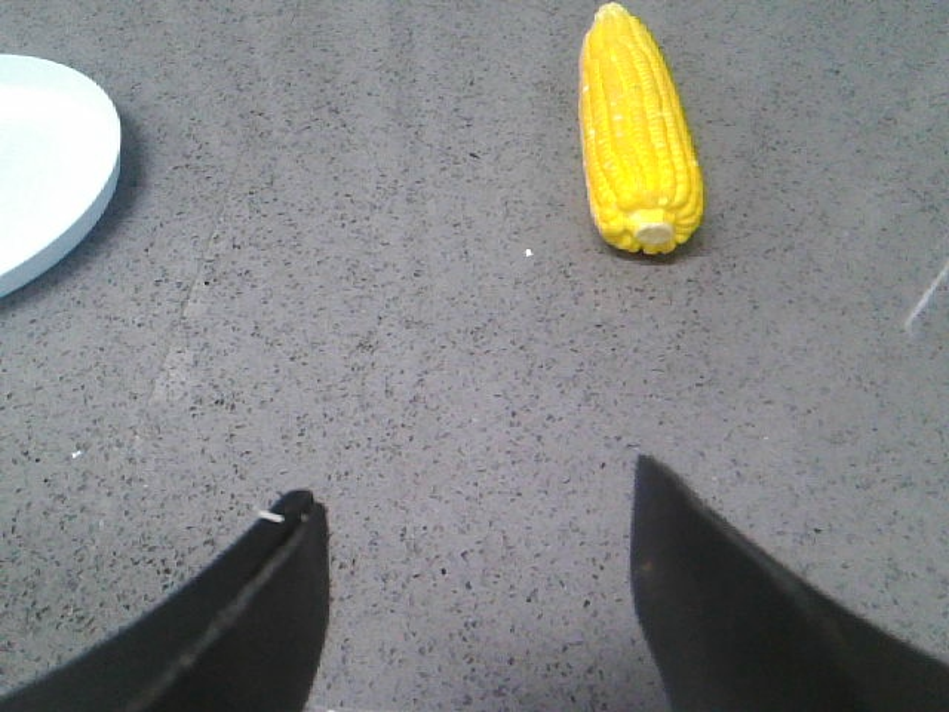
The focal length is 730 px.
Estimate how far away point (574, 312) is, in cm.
33.3
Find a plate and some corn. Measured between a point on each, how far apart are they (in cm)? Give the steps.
Plate: pixel (61, 132), depth ≈ 39.1 cm
Corn: pixel (641, 166), depth ≈ 32.6 cm
Offset in the image plane ≈ 29.5 cm
Depth offset = 39.1 - 32.6 = 6.5 cm
Distance = √(offset in the image plane² + depth offset²) = √(29.5² + 6.5²) = 30.2 cm
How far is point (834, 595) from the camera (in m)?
0.261
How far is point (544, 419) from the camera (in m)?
0.301
